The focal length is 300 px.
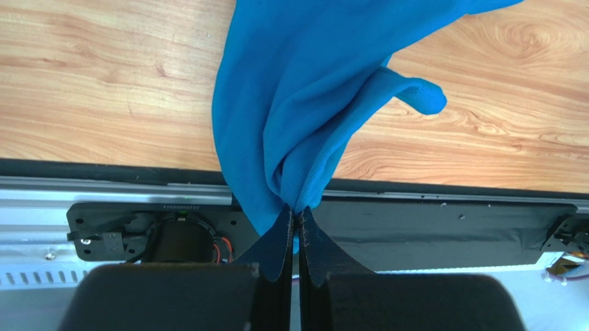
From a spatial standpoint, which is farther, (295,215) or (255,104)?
(255,104)

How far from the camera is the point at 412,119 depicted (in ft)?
0.98

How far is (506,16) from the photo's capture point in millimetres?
259

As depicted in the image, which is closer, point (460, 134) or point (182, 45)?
point (182, 45)

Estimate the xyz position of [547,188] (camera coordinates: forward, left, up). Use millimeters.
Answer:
(396, -333, -27)

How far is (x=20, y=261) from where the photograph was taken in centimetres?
29.7

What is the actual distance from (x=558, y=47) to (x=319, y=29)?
25.4 cm

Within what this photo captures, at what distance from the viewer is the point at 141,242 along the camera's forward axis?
30.1 cm

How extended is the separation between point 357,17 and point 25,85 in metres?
0.24

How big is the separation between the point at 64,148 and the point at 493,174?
0.45 metres

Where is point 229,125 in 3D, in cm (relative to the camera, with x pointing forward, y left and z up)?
(21.1, 4.9, 3.0)

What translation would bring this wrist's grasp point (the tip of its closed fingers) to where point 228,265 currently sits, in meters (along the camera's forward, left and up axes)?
(-0.116, 0.007, 0.008)

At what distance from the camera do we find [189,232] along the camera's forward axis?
0.27 meters

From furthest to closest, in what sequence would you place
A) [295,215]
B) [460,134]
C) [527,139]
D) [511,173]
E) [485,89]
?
[511,173] > [527,139] > [460,134] > [485,89] > [295,215]

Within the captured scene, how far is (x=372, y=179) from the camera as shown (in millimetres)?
330

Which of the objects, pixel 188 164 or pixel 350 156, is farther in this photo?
pixel 350 156

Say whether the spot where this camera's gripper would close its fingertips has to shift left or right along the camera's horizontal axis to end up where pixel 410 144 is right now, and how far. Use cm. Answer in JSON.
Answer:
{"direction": "right", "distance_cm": 11.9}

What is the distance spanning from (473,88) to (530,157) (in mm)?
143

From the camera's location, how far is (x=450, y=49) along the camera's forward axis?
0.27m

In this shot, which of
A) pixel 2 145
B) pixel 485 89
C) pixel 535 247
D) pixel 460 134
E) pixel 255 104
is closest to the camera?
pixel 255 104

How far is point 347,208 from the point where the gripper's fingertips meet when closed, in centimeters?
20.4

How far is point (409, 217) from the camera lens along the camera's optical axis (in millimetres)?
371

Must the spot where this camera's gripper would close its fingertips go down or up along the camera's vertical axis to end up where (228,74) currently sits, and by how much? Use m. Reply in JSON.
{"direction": "up", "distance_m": 0.085}

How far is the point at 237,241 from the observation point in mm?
330

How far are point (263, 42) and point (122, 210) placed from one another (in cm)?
20.5

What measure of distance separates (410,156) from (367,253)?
14.5 centimetres

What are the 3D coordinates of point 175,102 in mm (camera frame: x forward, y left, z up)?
(247, 103, 55)
